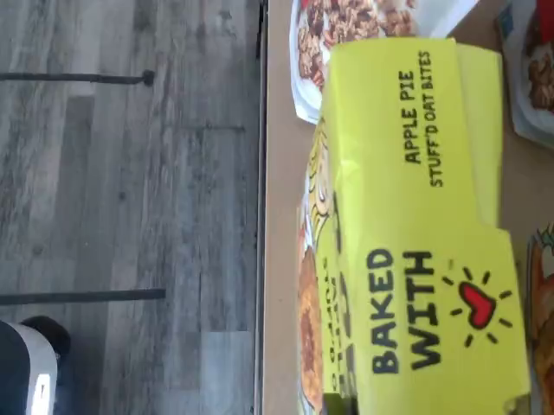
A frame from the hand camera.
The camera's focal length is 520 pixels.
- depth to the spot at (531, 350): 0.24 meters
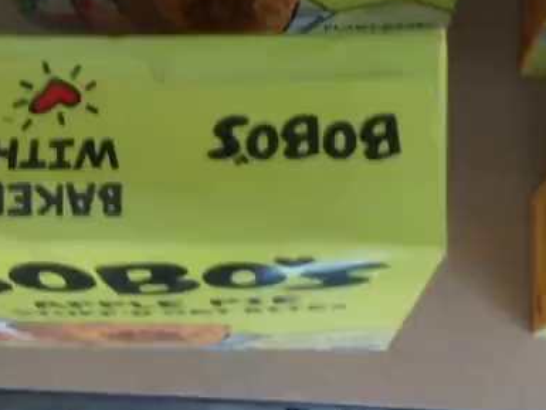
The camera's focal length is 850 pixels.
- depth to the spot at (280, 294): 0.20 meters
